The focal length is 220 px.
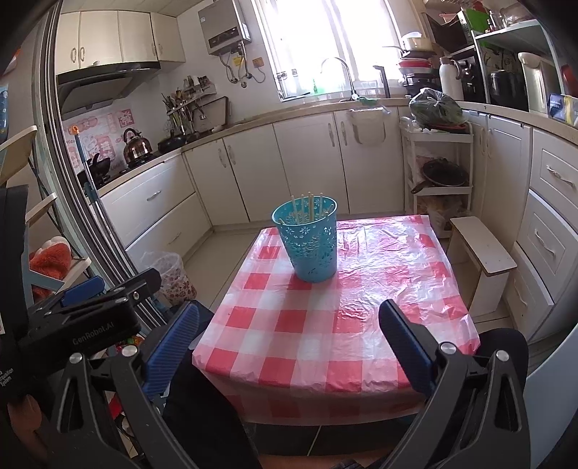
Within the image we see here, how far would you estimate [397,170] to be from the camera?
3.733ft

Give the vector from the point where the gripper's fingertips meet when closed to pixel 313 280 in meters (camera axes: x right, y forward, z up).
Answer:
(0.051, 0.354, -0.049)

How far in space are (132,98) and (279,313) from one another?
2.193 metres

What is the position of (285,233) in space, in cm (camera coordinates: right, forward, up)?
(-0.7, 42.5, 1.5)

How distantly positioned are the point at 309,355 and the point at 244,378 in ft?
0.386

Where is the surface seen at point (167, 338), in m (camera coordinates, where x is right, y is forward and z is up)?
(-0.055, 0.082, -0.044)

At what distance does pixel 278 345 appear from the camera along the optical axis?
0.366 m

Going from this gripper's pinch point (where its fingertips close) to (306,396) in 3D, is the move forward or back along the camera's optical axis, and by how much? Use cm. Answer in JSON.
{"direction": "forward", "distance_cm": 15.8}

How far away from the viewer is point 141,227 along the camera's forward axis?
1.120m

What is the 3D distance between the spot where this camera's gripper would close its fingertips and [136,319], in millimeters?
91

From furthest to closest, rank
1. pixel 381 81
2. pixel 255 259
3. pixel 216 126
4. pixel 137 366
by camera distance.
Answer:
pixel 216 126 > pixel 381 81 > pixel 255 259 > pixel 137 366

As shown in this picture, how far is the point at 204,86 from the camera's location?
147.7 cm

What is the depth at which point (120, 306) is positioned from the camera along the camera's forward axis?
88mm

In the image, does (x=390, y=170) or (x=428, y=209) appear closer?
(x=428, y=209)

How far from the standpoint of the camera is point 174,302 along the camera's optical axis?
42.54 inches

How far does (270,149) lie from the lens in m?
1.284

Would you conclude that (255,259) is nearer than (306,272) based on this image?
No

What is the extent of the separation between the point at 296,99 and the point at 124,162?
59.46 inches

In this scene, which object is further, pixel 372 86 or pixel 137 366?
pixel 372 86

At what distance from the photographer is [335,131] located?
1119 millimetres

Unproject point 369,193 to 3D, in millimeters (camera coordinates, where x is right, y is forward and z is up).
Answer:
(495, 1283, 298)

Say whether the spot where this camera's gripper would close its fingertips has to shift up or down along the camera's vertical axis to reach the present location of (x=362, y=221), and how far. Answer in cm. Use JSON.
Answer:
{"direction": "up", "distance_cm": 9.8}

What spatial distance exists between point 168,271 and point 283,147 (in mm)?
958

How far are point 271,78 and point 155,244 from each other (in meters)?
1.524

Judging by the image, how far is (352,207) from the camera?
4.520 ft

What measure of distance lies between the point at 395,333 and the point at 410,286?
0.361 metres

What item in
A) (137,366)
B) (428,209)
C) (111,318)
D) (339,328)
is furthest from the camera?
(428,209)
